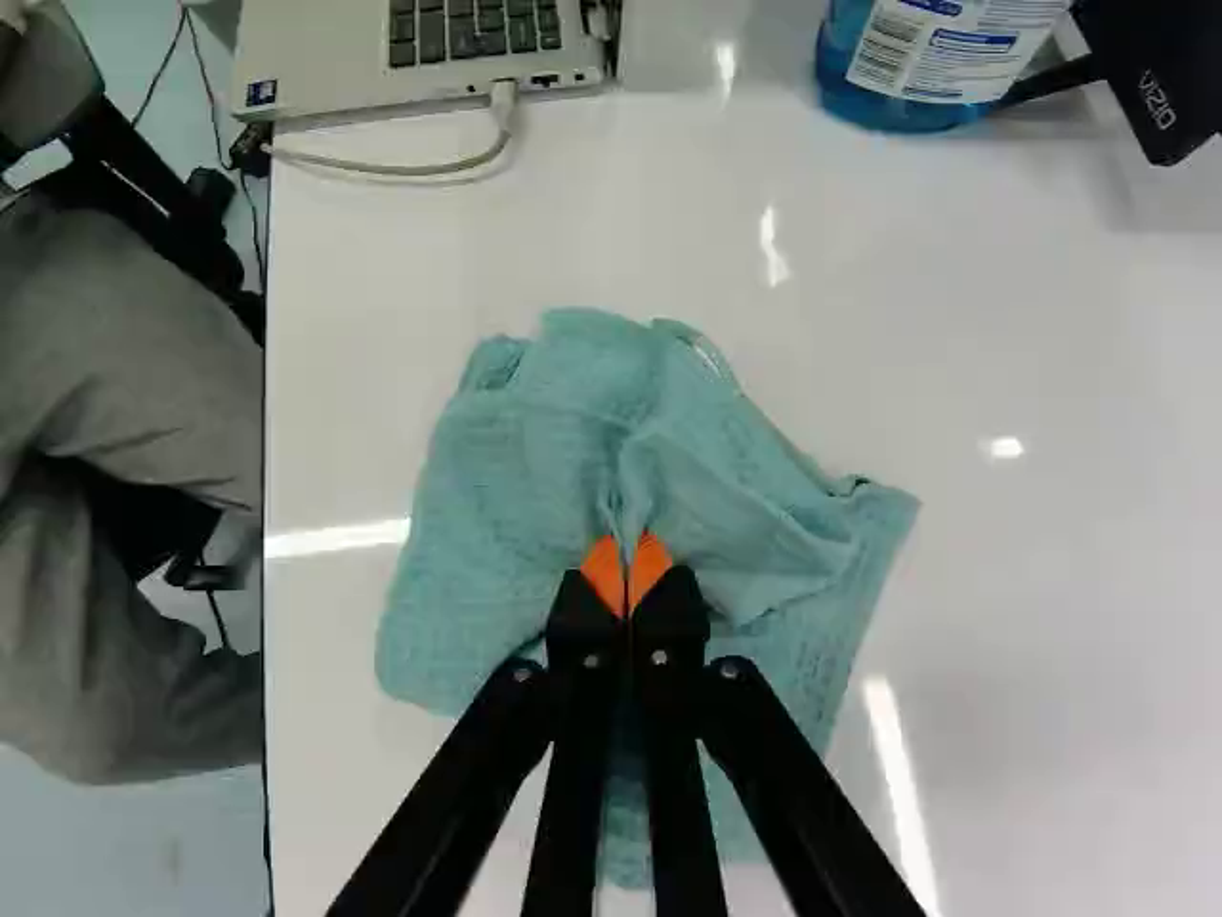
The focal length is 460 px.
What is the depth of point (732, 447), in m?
0.191
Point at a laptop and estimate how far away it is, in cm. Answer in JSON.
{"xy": [317, 60], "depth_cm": 25.8}
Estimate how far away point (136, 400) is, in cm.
40.2
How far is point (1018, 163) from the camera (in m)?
0.265
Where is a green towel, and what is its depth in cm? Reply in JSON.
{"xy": [514, 440], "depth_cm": 18.3}
